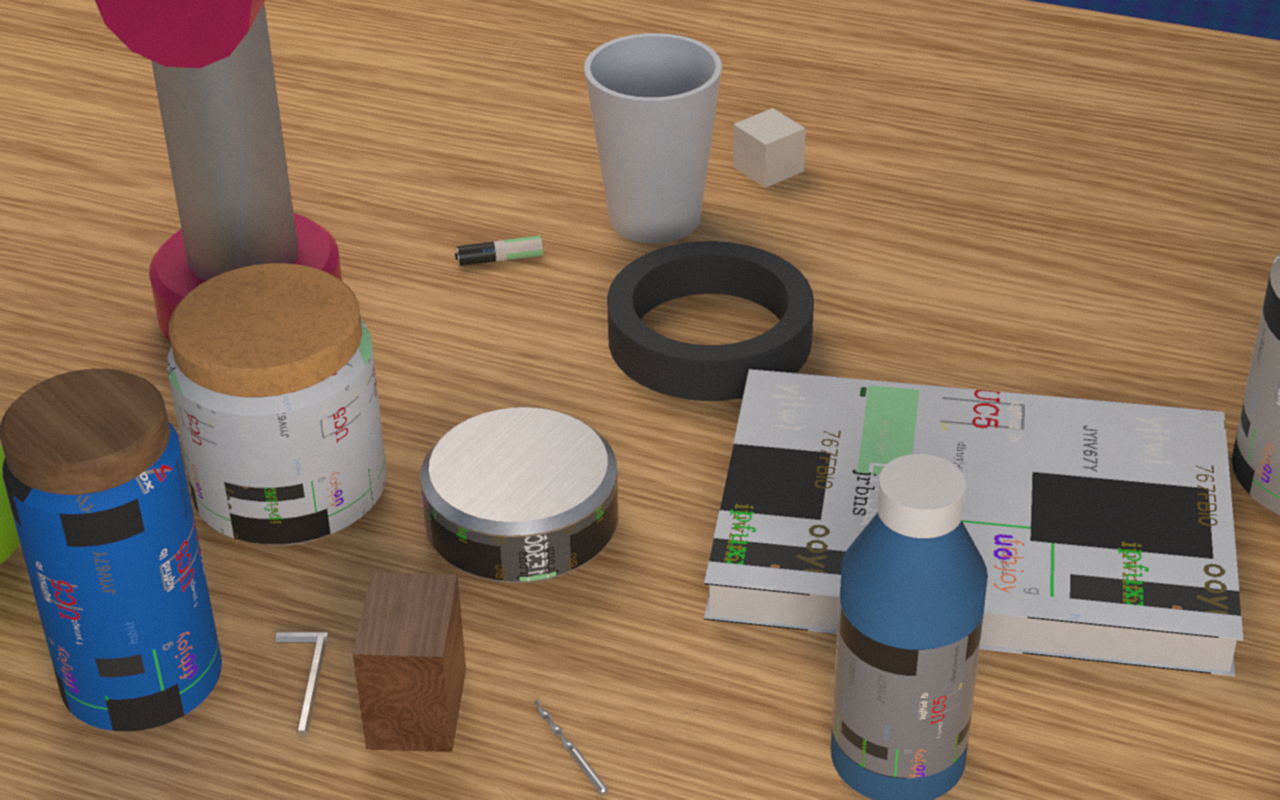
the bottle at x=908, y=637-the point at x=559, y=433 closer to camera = the bottle at x=908, y=637
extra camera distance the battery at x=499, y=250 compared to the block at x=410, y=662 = 291mm
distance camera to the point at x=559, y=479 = 888mm
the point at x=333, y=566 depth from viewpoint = 898mm
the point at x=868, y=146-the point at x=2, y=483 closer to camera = the point at x=2, y=483
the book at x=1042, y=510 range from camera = 888mm
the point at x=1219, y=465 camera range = 910mm
